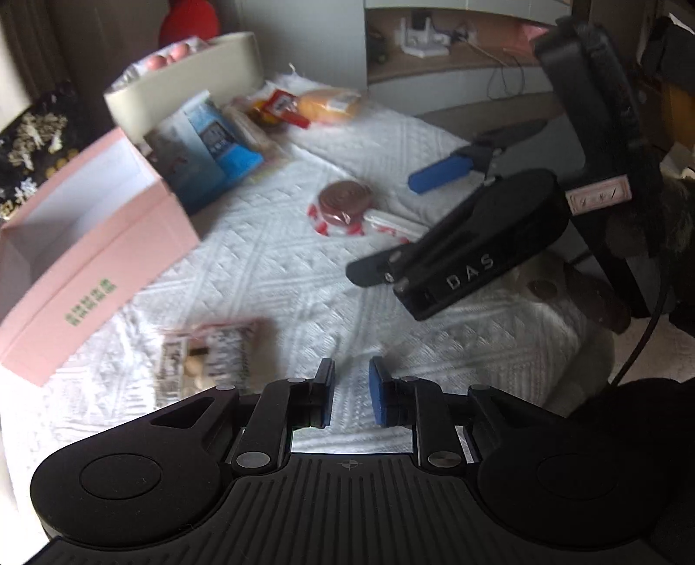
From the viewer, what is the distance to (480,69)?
4.282 ft

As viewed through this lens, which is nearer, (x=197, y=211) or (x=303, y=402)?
(x=303, y=402)

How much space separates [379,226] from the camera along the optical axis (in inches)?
9.17

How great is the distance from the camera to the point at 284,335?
0.620 ft

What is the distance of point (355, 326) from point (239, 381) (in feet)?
0.24

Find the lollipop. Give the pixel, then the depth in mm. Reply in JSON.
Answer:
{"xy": [343, 204], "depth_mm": 230}

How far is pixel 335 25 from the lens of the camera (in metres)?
0.85

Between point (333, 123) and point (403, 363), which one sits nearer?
point (403, 363)

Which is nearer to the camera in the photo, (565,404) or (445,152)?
(565,404)

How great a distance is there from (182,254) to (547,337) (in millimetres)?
264

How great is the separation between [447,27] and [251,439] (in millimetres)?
2060

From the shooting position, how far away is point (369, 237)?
0.755ft

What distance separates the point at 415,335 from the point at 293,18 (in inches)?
43.26

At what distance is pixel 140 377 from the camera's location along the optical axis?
176 millimetres

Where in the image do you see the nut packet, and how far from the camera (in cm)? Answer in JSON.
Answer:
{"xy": [209, 361], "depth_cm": 17.4}

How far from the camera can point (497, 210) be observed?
0.13m

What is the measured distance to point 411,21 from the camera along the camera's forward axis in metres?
1.24

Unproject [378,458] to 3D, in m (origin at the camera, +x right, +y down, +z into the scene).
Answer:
(0.006, 0.036, 0.061)

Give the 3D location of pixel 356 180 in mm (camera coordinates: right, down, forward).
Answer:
(7, -91, 268)

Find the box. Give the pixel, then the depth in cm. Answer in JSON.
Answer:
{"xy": [87, 244], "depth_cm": 16.1}
